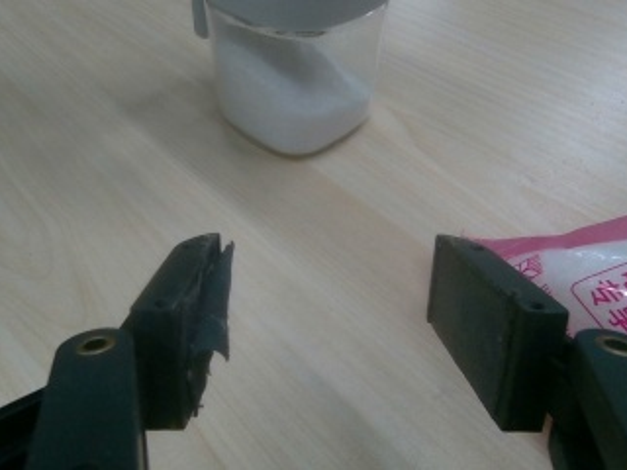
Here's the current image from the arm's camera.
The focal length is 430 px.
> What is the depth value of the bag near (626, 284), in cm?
Roughly 13.2 cm
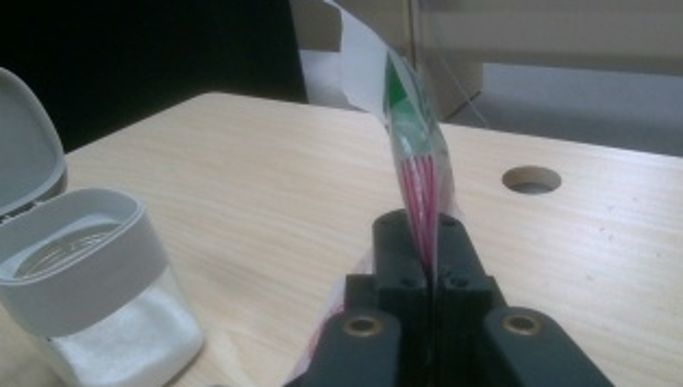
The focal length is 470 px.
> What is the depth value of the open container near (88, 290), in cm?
Roughly 23.1 cm
